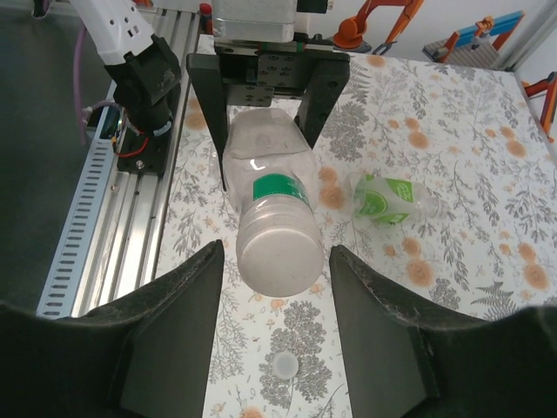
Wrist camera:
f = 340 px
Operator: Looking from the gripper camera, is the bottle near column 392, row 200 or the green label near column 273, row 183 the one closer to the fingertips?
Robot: green label
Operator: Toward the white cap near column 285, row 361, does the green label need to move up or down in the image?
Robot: down
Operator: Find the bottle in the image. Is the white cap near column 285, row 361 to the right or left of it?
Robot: left
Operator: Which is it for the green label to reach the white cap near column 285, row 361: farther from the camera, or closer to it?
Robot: farther
